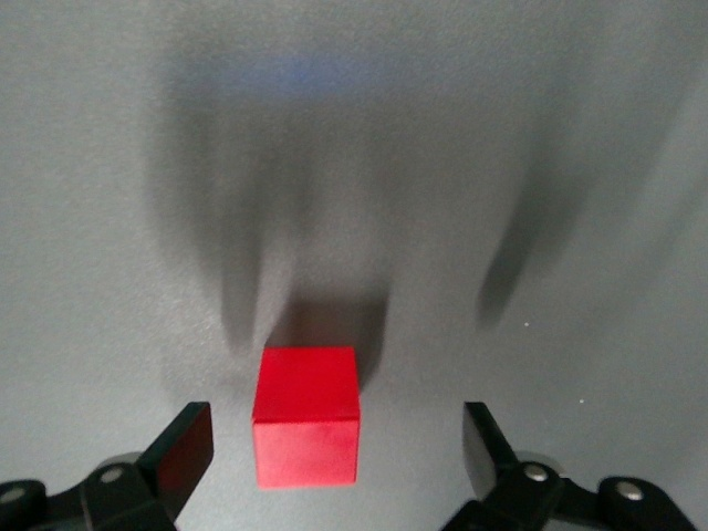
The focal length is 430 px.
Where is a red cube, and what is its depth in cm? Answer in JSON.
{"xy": [305, 408], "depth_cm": 13.6}
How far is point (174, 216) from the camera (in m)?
0.133
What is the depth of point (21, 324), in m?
0.146
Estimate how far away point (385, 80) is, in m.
0.120
